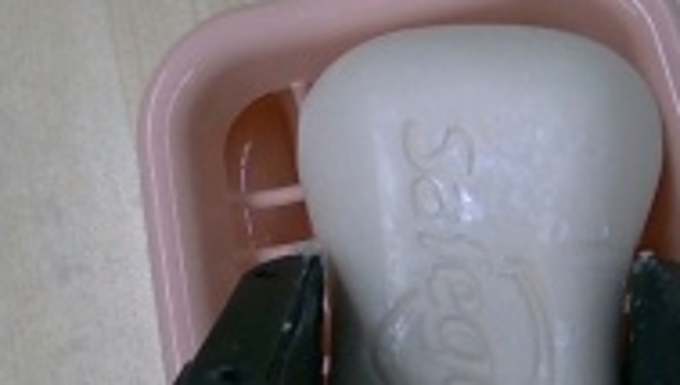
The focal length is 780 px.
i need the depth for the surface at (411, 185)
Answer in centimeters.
roughly 8 centimeters

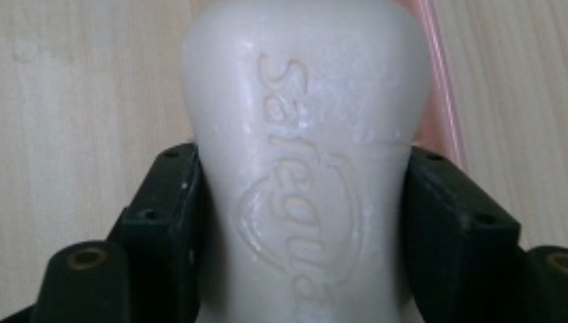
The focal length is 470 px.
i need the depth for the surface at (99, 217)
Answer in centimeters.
roughly 20 centimeters

